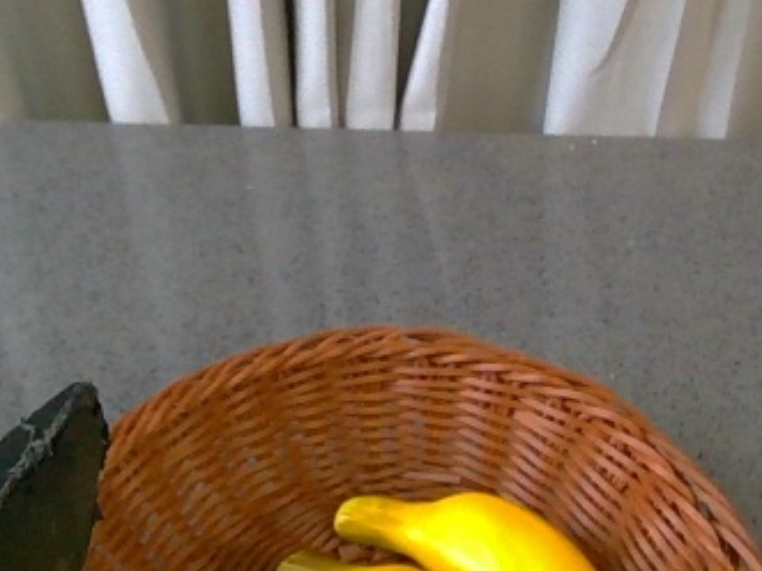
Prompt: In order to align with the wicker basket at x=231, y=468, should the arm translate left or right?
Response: left

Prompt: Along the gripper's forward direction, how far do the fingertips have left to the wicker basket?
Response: about 17.0 cm

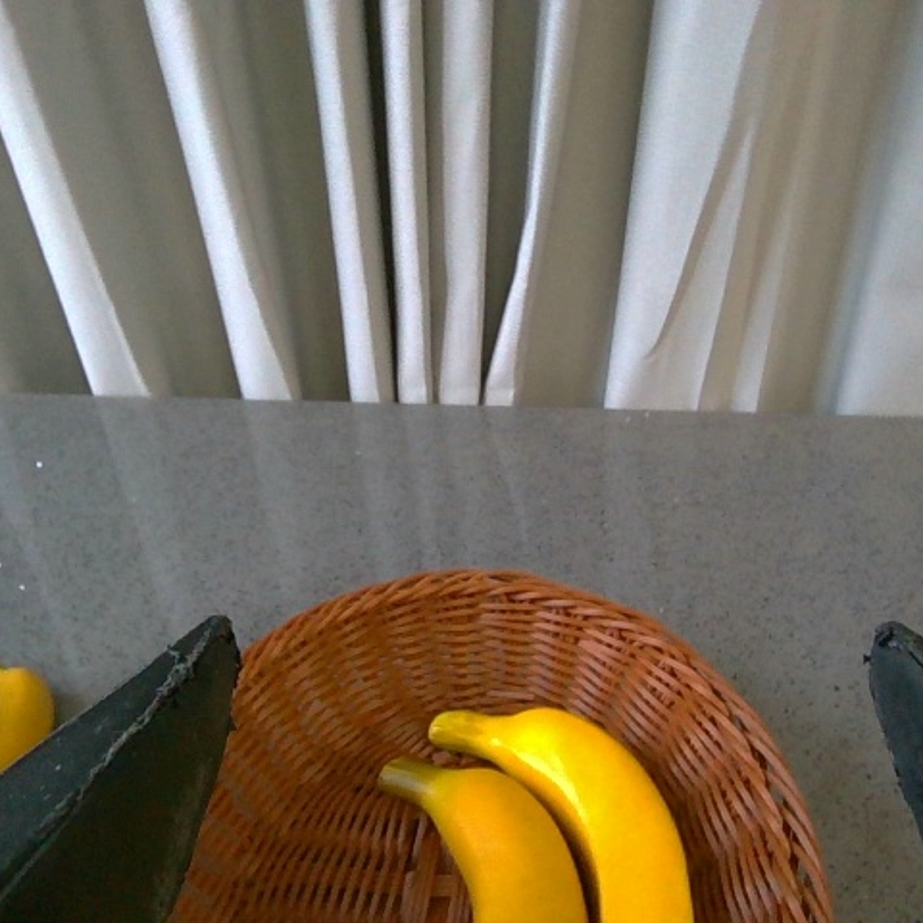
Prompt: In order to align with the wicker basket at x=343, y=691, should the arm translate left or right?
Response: left

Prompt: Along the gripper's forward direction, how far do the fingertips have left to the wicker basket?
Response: about 16.9 cm

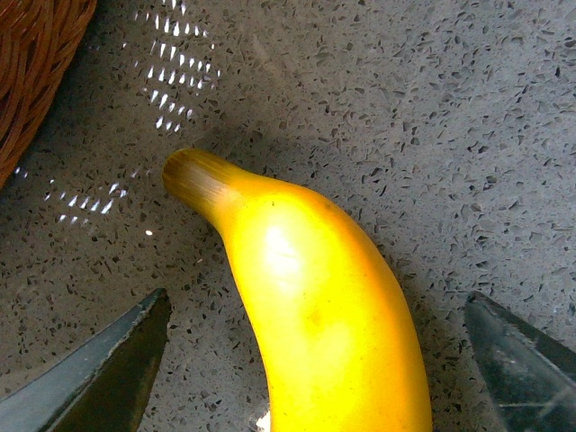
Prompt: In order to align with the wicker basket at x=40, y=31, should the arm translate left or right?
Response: left

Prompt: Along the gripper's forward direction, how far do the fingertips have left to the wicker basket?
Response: about 4.2 cm

